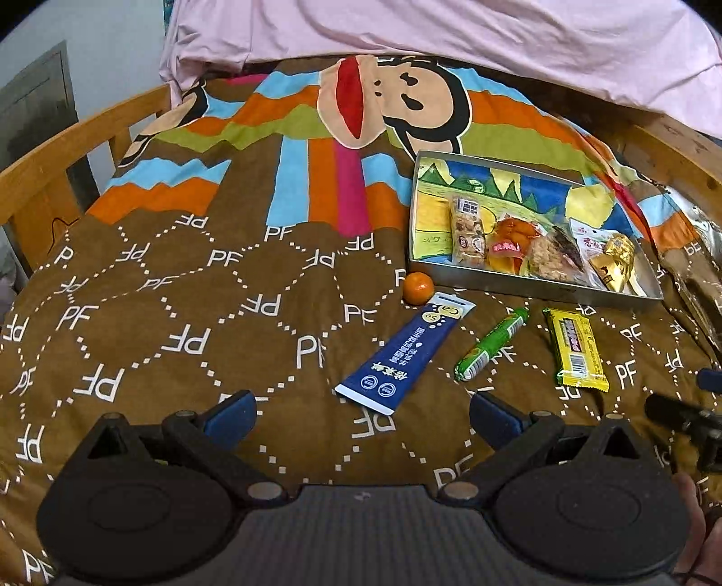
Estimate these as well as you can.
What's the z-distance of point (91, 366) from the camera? 0.170 meters
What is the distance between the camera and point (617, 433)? 0.072 meters
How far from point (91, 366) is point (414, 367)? 0.237 meters
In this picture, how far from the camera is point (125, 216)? 0.295 meters
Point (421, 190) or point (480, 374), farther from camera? point (421, 190)
